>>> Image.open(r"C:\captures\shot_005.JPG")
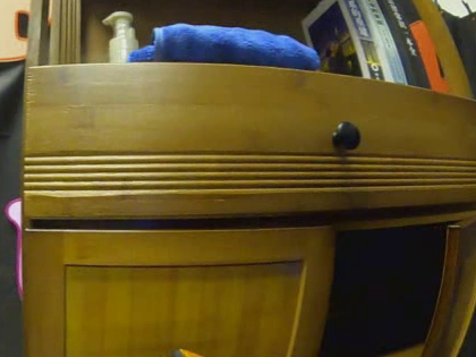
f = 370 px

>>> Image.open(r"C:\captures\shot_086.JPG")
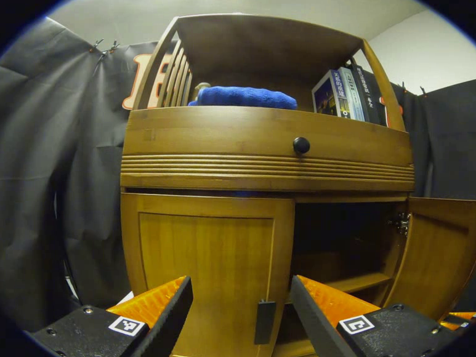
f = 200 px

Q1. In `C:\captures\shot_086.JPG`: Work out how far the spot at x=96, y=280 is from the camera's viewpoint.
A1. 49.4 centimetres.

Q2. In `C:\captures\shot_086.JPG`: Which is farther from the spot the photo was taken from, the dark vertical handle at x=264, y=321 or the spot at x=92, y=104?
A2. The spot at x=92, y=104.

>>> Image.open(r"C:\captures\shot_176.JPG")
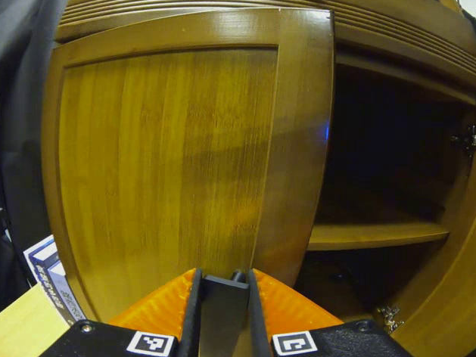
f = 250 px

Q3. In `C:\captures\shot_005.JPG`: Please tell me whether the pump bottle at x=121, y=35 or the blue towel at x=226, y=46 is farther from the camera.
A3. The pump bottle.

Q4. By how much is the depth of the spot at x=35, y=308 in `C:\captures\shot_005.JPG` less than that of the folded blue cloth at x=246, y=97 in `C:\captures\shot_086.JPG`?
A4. 6.5 centimetres.

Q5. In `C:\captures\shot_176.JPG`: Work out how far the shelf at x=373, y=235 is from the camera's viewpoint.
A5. 24.9 centimetres.

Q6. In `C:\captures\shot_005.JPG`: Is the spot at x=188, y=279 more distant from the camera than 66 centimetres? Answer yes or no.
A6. No.

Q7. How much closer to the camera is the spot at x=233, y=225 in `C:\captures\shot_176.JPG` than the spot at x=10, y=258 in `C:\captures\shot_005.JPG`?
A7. 34.5 centimetres.

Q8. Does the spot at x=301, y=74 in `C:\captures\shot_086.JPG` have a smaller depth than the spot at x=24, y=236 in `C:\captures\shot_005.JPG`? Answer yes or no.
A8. No.

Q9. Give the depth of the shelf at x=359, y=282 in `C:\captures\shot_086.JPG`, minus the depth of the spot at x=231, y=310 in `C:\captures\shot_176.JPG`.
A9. 16.7 centimetres.

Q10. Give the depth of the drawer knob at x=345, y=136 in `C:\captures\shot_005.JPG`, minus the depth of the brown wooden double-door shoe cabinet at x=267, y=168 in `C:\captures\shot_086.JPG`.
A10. 4.7 centimetres.

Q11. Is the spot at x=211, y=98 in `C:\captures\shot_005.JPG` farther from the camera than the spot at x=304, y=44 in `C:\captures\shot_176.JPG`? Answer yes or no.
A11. Yes.

